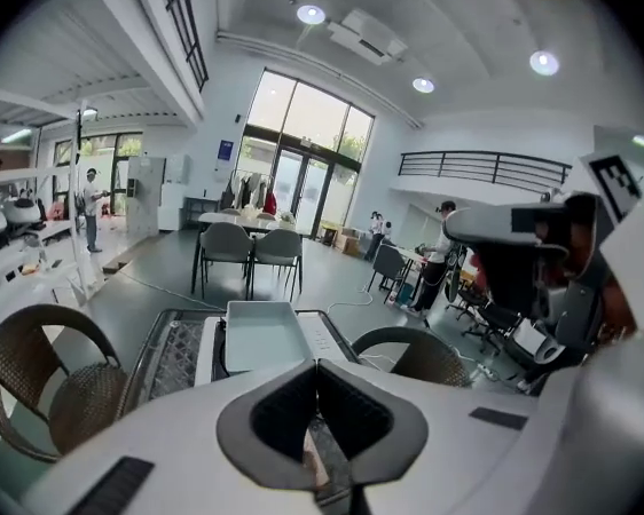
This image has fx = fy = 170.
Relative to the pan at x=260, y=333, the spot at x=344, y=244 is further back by 4.59 m.
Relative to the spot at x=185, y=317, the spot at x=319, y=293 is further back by 1.84 m.
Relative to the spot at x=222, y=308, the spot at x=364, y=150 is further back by 3.67 m.
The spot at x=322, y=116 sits 4.32 m from the camera.
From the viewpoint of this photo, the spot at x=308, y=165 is 4.72 m away.
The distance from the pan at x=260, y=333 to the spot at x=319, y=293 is 1.94 m.
